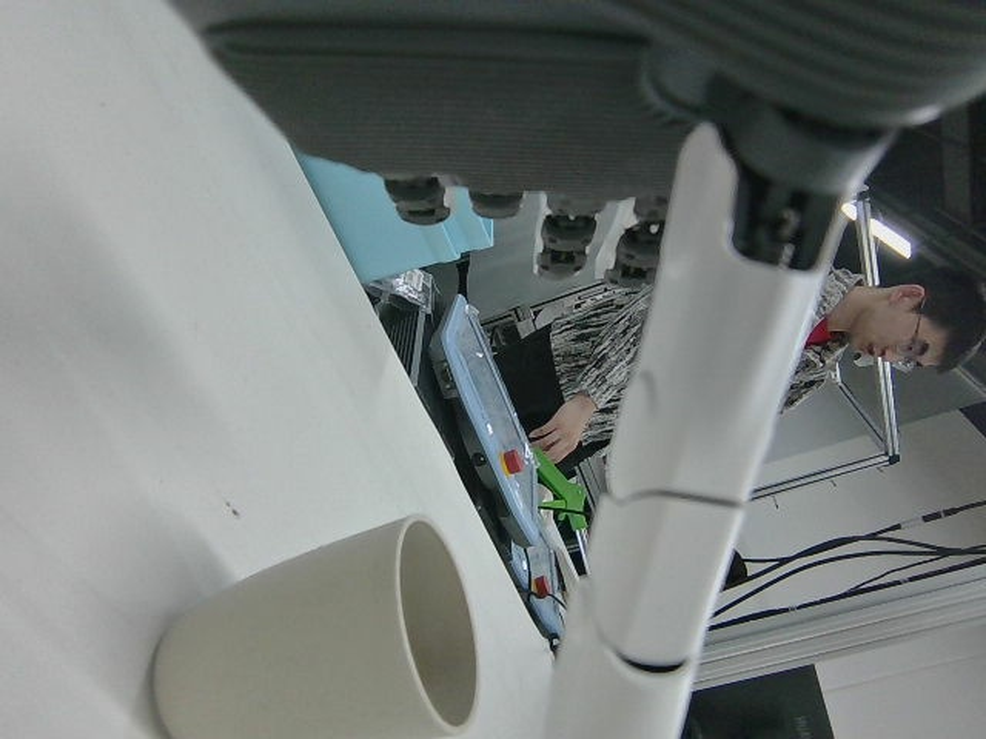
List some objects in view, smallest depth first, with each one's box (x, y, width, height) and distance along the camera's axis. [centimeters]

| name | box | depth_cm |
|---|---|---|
| beige cup | [154, 517, 324, 222] | 22.9 |
| light blue box | [296, 152, 197, 131] | 61.1 |

